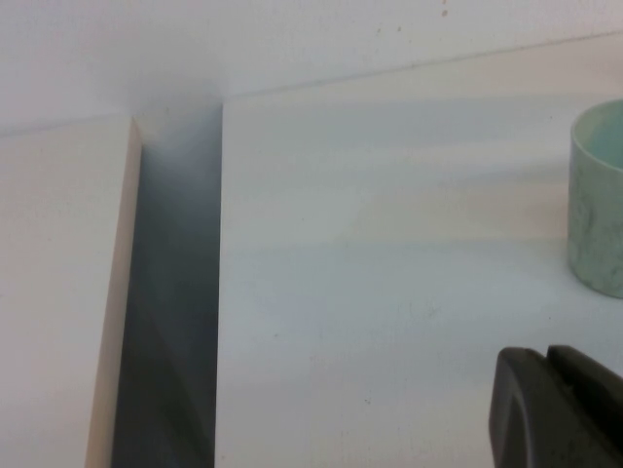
The distance separating the surface at (588, 439) and the surface at (274, 434) is roughly 8.4 inches.
A string stretched from the surface at (365, 82) to the surface at (495, 60) would measure 4.7 inches.
The vector from the surface at (386, 116) to the surface at (269, 418) has a length of 11.3 inches.
